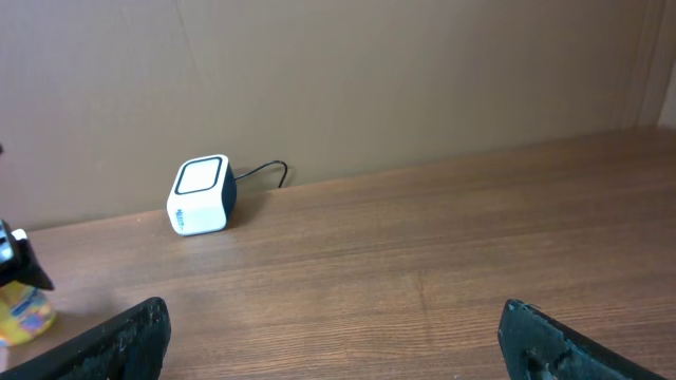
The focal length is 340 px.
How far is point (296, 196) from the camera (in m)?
0.60
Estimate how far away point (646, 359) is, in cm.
24.7
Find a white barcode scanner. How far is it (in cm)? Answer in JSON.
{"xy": [201, 202], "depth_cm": 52.1}
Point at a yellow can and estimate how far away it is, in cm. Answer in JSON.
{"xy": [26, 309], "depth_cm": 37.7}
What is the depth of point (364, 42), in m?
0.55
